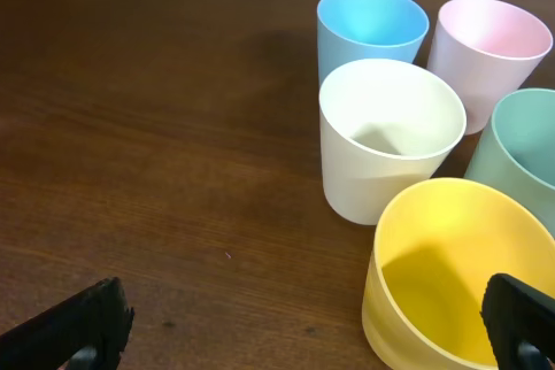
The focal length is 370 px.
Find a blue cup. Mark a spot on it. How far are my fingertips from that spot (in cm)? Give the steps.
Where the fingertips would meet: pixel (307, 296), depth ≈ 9.5 cm
Blue cup: pixel (371, 21), depth ≈ 28.5 cm
Forward = object depth - fingertip depth = 28.5 - 9.5 = 19.0 cm
Right of the fingertips ≈ 4.7 cm
Down from the fingertips ≈ -14.3 cm
Straight-line distance = sqrt(forward^2 + right^2 + down^2) = sqrt(19.0^2 + 4.7^2 + (-14.3)^2) = 24.2 cm
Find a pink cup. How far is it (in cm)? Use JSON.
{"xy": [509, 46], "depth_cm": 27.9}
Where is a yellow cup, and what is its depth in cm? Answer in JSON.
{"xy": [459, 233], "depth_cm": 18.4}
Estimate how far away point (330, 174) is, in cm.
21.5
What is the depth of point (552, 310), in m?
0.072
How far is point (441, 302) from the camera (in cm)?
20.9
